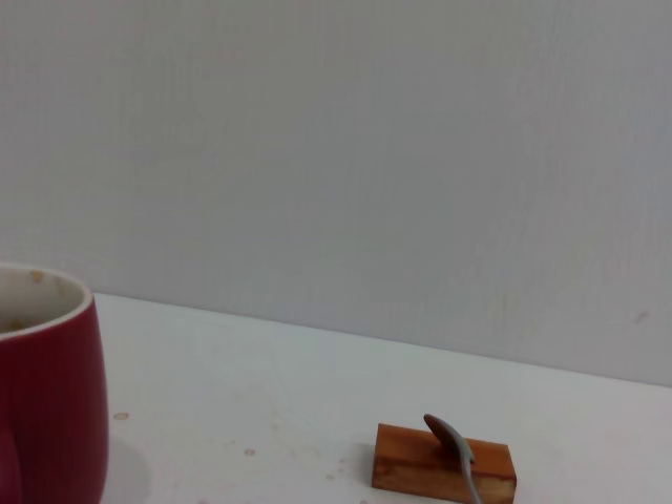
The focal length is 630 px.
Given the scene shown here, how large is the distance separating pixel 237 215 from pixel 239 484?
8.49 inches

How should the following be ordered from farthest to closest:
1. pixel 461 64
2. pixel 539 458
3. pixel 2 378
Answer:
pixel 461 64 > pixel 539 458 > pixel 2 378

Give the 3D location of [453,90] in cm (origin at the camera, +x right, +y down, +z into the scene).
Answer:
(6.9, -10.3, 40.2)

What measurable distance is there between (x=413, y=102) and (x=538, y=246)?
12.6cm

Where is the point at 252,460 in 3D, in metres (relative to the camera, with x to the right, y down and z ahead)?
(-0.041, 0.094, 0.289)

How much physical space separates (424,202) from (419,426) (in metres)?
0.153

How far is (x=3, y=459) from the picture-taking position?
0.157m

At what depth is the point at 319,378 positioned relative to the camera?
1.249 feet

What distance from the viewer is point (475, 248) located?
1.409 feet

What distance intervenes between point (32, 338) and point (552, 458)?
0.257m

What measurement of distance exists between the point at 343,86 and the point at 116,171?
0.171 m

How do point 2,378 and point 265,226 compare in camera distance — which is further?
point 265,226

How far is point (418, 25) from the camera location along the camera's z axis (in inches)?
15.49

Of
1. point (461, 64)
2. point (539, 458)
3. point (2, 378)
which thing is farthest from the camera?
point (461, 64)

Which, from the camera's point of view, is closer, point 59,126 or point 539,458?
point 539,458

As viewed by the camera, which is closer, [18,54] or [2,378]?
[2,378]

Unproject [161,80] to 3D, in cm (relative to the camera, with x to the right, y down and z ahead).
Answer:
(-12.1, -11.5, 42.5)

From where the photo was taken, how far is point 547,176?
1.346ft

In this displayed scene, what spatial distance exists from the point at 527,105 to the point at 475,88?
3.4 cm

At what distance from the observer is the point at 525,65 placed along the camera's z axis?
15.46 inches

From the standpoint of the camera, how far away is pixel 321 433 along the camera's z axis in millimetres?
320

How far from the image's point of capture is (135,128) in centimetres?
43.7

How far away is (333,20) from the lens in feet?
1.309
